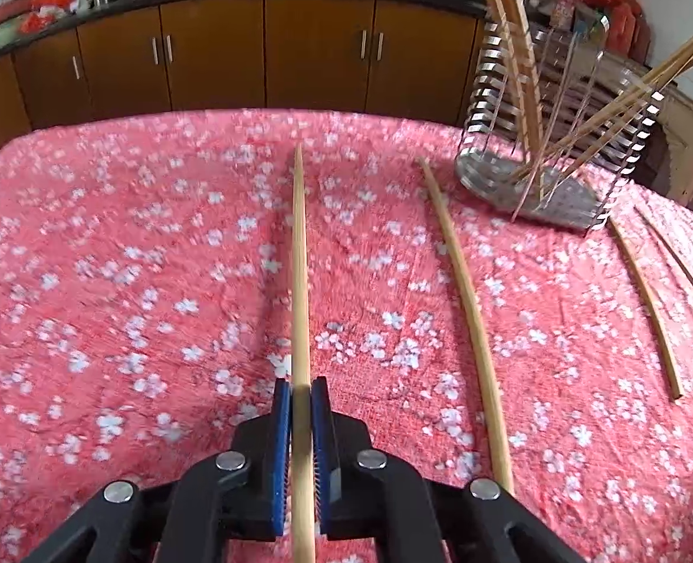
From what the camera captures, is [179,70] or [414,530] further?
[179,70]

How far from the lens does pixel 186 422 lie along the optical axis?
11.9 cm

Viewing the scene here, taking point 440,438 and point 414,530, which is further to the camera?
point 440,438

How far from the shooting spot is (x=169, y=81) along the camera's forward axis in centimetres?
110.4

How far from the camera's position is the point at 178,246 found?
7.12 inches

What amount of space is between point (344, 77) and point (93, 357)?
1.304 meters

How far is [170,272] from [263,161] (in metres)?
0.119

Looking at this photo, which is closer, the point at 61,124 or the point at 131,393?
the point at 131,393

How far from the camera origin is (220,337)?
14.7 centimetres

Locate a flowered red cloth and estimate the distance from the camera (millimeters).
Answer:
[66, 298], 147 millimeters

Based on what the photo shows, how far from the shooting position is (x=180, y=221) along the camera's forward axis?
0.642ft

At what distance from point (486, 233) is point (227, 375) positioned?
175 millimetres

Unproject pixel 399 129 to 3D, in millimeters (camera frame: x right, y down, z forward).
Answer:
(51, -138, 311)

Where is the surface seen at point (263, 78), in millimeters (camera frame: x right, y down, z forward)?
(-277, -742, 1152)

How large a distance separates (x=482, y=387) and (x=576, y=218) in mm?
181

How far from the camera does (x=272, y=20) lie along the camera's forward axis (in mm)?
991

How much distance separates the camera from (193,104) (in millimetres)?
1192

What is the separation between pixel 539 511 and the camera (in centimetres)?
10.8
